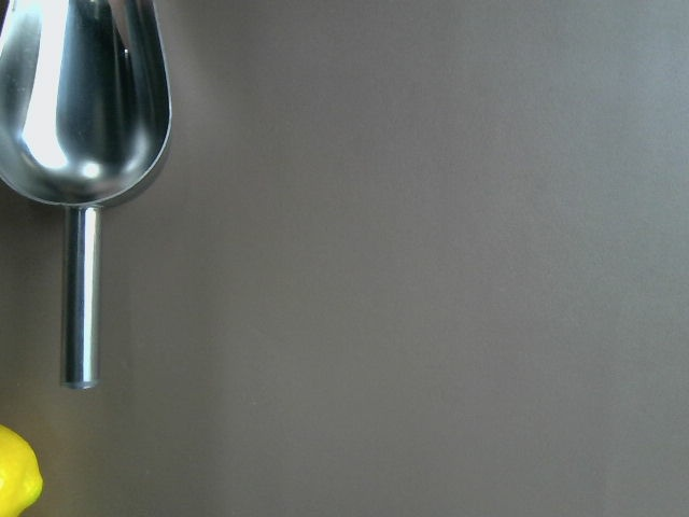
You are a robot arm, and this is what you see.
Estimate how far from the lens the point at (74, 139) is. about 28.0 centimeters
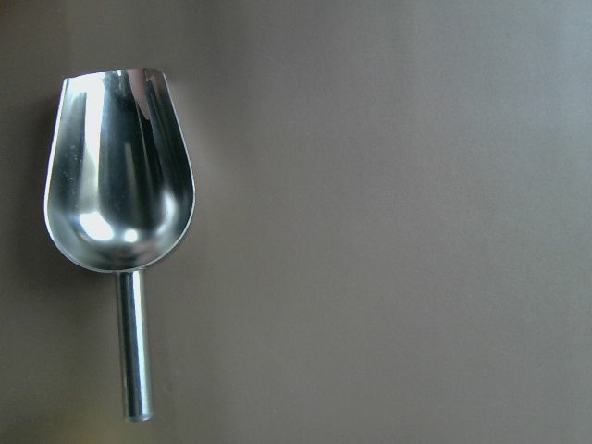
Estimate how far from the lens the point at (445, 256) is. about 33.3 centimeters
